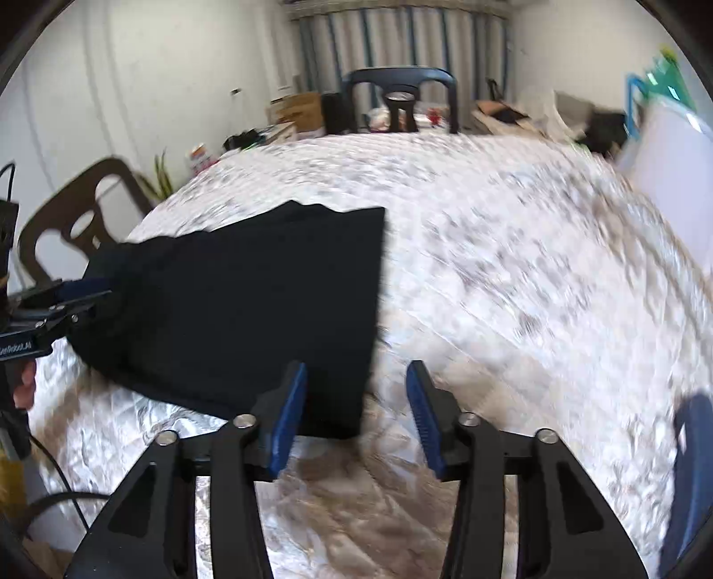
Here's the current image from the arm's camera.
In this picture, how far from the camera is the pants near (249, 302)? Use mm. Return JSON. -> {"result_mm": 187}
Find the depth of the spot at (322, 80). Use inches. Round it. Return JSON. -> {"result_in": 117}
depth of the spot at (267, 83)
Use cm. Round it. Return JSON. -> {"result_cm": 234}
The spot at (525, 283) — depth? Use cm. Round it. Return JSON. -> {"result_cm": 18}
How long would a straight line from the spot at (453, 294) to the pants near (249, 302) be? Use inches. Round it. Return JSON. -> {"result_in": 6}
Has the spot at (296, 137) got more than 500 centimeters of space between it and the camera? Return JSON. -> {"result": false}
